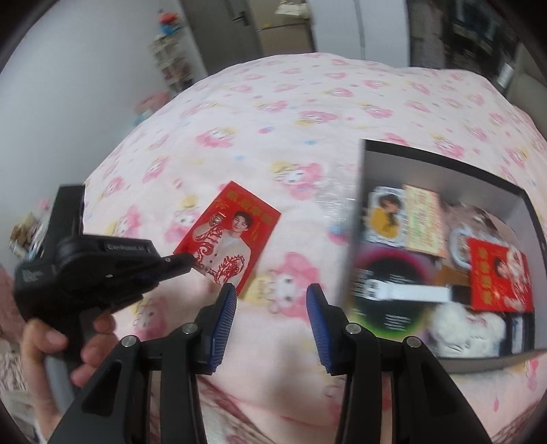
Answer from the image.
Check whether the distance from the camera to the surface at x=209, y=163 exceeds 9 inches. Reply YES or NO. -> YES
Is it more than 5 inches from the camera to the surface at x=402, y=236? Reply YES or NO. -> YES
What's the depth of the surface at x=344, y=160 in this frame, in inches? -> 13.4
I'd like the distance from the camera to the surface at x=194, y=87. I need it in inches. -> 34.4
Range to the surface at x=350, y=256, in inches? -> 8.4
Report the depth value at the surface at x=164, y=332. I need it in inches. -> 8.9
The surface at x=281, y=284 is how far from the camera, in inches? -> 9.6
